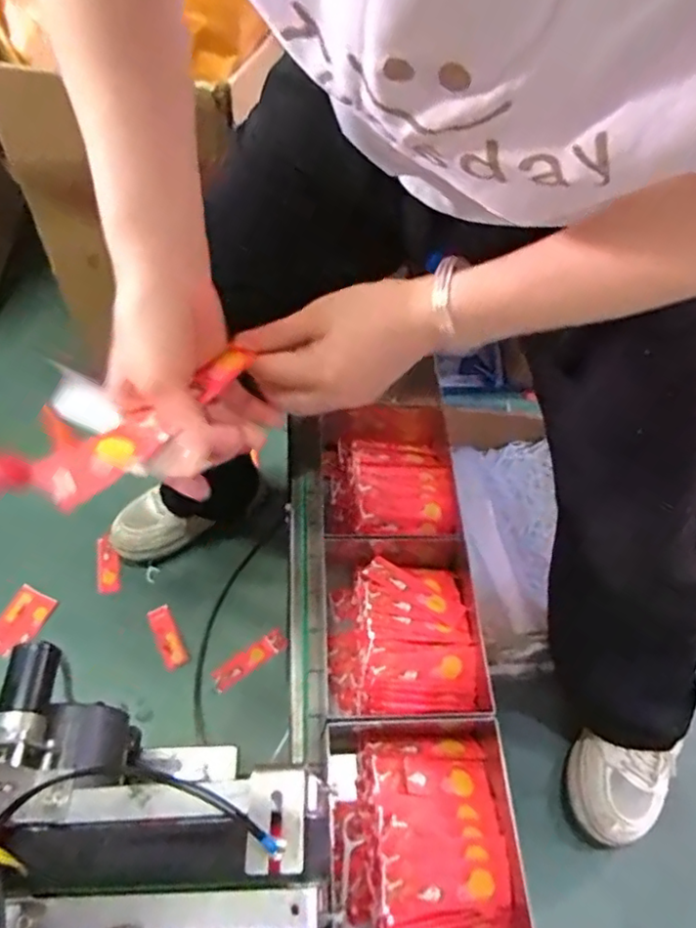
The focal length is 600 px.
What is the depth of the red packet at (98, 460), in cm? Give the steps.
Edge pixels: (29, 484), (167, 437)
Real span ≈ 8.0 cm
Span in pixels = √((167 - 29)² + (484 - 437)²) = 146 px
Depth = focal length × real span / span in pixels = 600 × 8.0 / 146 = 32.9 cm
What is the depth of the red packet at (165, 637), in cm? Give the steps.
Edge pixels: (156, 608), (179, 667)
Real span ≈ 9.1 cm
Span in pixels = √((179 - 156)² + (667 - 608)²) = 63 px
Depth = focal length × real span / span in pixels = 600 × 9.1 / 63 = 86.7 cm
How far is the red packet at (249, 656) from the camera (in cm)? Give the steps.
Edge pixels: (214, 684), (284, 635)
Real span ≈ 12.1 cm
Span in pixels = √((284 - 214)² + (684 - 635)²) = 85 px
Depth = focal length × real span / span in pixels = 600 × 12.1 / 85 = 85.4 cm
